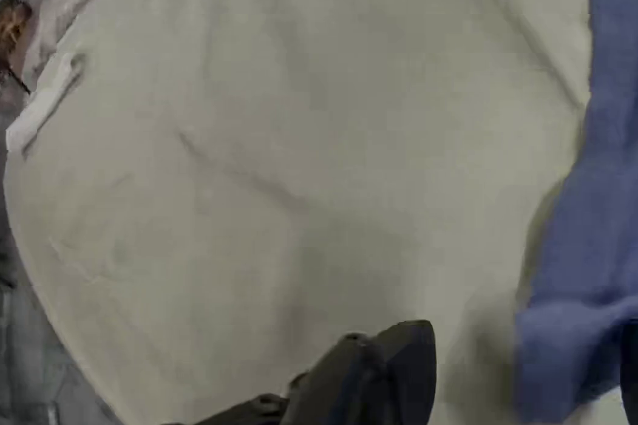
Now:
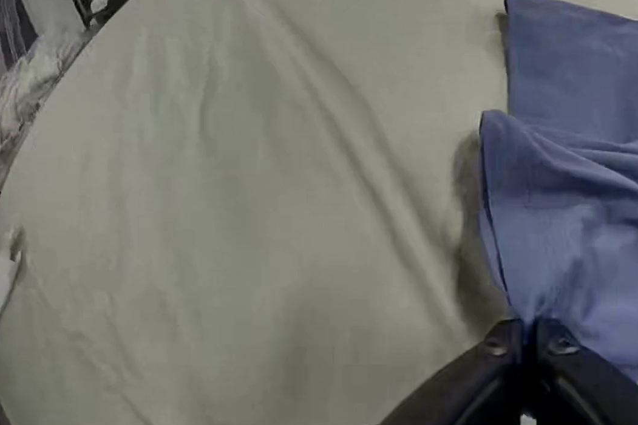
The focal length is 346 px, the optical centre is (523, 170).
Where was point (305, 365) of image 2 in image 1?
[390, 79]
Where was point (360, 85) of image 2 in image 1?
out of view
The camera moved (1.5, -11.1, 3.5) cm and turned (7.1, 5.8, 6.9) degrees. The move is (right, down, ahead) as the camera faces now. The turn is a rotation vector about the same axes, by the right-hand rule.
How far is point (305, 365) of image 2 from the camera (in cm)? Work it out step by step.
In image 1: (390, 79)
Lens distortion: too large to triangulate
Depth by eye ≈ 12.7 cm
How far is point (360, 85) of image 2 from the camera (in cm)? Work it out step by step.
In image 1: out of view, so can't triangulate
Depth by eye ≈ 22.5 cm
